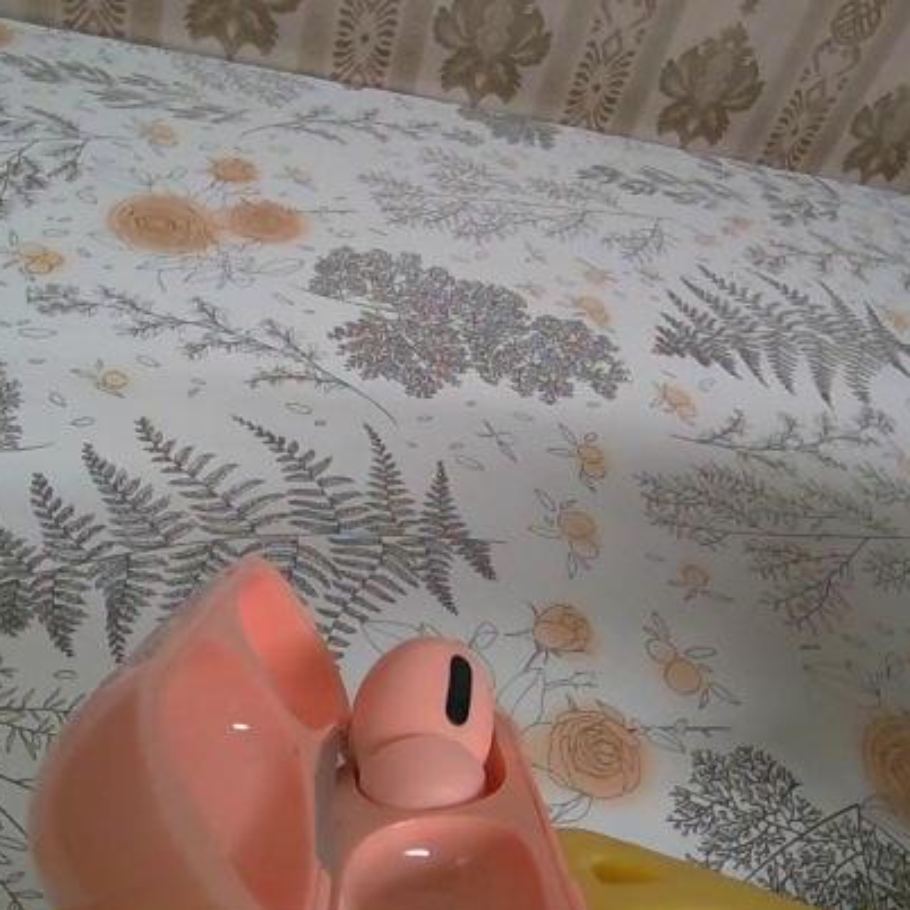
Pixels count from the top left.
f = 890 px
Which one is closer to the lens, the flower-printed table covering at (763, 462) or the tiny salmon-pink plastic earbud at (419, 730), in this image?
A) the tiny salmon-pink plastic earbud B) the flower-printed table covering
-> A
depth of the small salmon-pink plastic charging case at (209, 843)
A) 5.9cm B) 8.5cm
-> A
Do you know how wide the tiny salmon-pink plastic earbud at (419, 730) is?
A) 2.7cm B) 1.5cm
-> B
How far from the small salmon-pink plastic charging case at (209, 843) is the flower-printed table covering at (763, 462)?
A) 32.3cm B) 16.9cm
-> A
